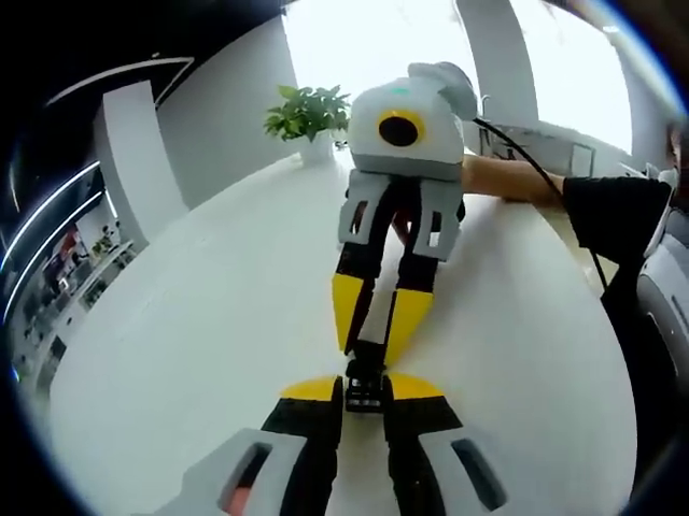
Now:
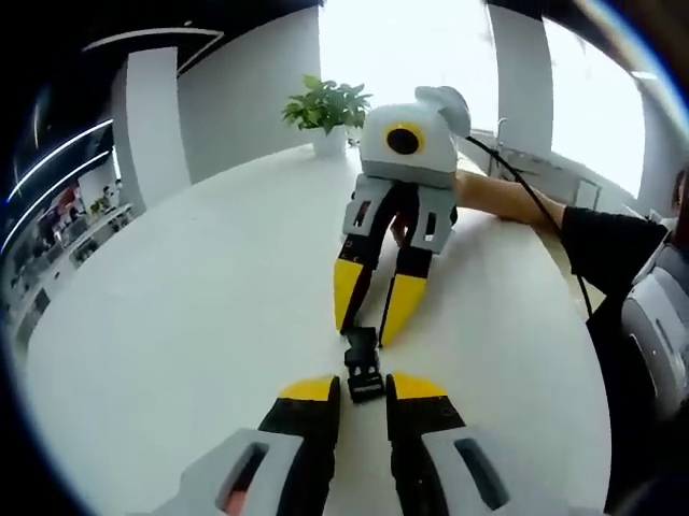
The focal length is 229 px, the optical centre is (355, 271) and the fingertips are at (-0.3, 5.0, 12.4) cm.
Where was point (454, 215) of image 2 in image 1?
[462, 212]
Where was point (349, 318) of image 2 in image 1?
[352, 339]
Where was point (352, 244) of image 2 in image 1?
[350, 255]
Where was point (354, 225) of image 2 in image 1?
[351, 231]
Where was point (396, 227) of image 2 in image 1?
[398, 223]
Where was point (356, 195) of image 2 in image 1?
[351, 193]
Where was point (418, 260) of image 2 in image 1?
[422, 270]
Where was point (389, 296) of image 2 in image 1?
[390, 314]
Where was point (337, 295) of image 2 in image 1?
[338, 317]
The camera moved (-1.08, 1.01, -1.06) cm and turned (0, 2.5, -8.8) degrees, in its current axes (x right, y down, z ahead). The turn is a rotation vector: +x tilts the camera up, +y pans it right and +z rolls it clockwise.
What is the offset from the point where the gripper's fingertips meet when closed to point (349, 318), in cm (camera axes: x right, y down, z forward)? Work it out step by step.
Same point in image 1: (352, 339)
Lens distortion: small
With the camera's turn undone = (352, 339) rotated by (0, -2.5, 8.8) degrees = (332, 337)
Parallax in y = 337 - 318 = 19 px
Pixels from centre = 337 - 271 = 66 px
Depth = (focal length * move down - pixels from centre * move ahead) / parallax = (229 * 1.01 - 66 * (-1.06)) / 19 = (231.29 - (-69.96)) / 19 = 301.25 / 19 = 15.9 cm
Right of the camera = (x - centre x) * depth / focal length = (349 - 355) * 15.9 / 229 = -0.4 cm
Down from the camera = (y - centre y) * depth / focal length = (318 - 271) * 15.9 / 229 = 3.3 cm
Offset = (right, down, depth) - fingertips = (-0.4, 3.3, 15.9) - (-0.3, 5.0, 12.4) = (-0.1, -1.7, 3.5) cm
Is that point where the fingertips would close? no
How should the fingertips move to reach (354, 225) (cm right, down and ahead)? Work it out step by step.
Same point in image 1: (351, 231)
Lens distortion: small
With the camera's turn undone = (351, 231) rotated by (0, -2.5, 8.8) degrees = (347, 230)
Parallax in x = 347 - 354 = -7 px, too small to triangulate
Depth ~ 16.9 cm
Right of the camera = (x - centre x) * depth / focal length = (354 - 355) * 16.9 / 229 = -0.1 cm
Down from the camera = (y - centre y) * depth / focal length = (225 - 271) * 16.9 / 229 = -3.4 cm
Offset = (right, down, depth) - fingertips = (-0.1, -3.4, 16.9) - (-0.3, 5.0, 12.4) = (0.2, -8.4, 4.5) cm
Is that point where the fingertips would close? no
